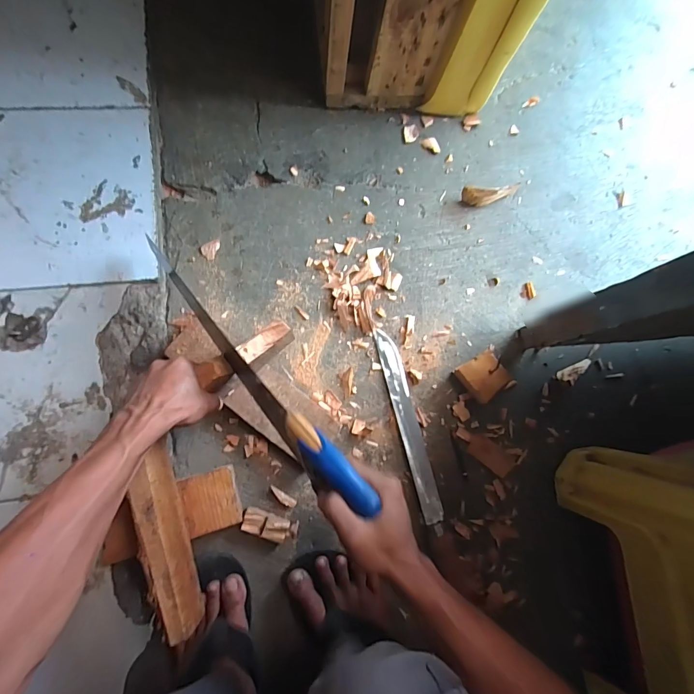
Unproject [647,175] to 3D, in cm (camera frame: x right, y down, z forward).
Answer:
(54.4, -31.0, 69.2)

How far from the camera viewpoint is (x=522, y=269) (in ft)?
2.153

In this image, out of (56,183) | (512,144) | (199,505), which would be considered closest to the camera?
(199,505)

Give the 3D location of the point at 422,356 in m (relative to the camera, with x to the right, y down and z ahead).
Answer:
(0.122, 0.015, 0.618)

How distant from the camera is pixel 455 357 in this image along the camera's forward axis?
0.625 m

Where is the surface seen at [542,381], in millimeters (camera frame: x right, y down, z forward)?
(320, 57, 628)

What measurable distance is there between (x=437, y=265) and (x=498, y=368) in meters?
0.197

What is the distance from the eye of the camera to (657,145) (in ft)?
2.304

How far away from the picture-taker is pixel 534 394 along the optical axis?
62.6 centimetres

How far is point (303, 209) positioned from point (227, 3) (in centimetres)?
36.5

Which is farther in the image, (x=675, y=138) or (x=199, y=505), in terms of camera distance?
(x=675, y=138)

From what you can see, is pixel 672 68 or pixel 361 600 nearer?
pixel 361 600

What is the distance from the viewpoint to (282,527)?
1.805ft

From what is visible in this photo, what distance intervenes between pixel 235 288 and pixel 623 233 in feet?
2.245

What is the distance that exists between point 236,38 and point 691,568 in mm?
974

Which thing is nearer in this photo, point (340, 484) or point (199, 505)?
point (340, 484)

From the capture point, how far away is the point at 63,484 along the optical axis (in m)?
0.324

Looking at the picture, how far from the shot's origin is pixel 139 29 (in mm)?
641

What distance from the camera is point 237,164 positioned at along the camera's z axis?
639 mm

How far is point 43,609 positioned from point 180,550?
0.205m

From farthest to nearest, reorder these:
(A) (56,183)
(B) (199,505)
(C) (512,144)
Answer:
(C) (512,144), (A) (56,183), (B) (199,505)

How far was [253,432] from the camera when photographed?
0.571 metres

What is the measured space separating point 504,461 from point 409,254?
0.364 metres
